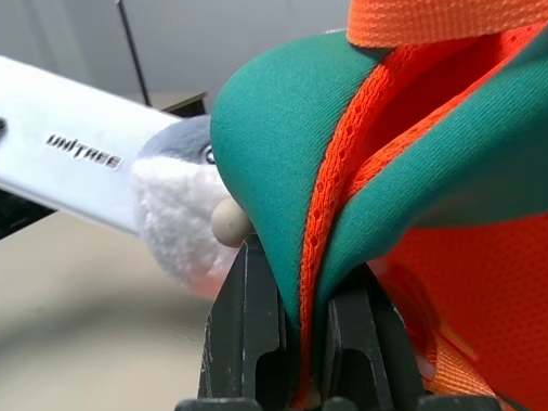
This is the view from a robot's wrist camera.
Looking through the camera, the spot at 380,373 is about 7.2 cm away.
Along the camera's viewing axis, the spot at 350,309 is 8.4 cm out.
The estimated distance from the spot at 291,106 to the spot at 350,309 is 4.2 cm.
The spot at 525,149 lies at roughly 7.6 cm from the camera.
